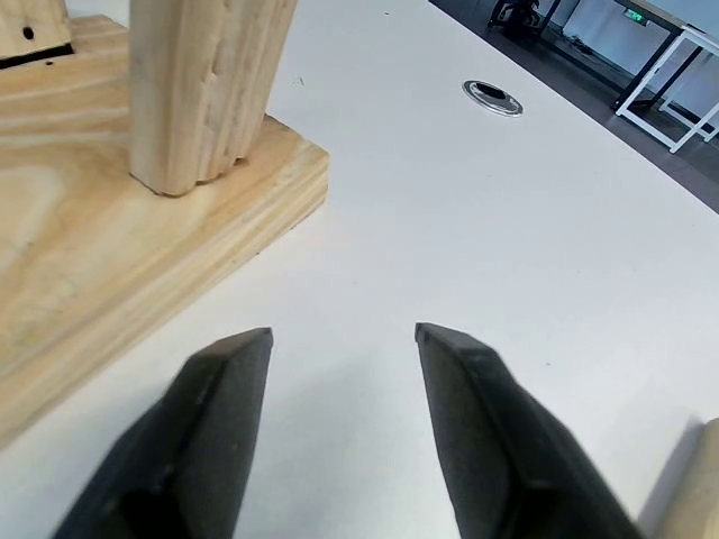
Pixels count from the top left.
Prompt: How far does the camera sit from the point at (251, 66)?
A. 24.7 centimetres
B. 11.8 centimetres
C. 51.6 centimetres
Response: B

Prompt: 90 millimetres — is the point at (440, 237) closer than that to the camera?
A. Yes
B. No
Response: B

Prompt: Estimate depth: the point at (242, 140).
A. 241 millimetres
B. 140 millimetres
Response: B

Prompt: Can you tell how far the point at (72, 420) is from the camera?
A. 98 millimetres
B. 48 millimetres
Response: A

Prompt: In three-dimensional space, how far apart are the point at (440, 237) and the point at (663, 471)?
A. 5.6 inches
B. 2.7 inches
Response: A

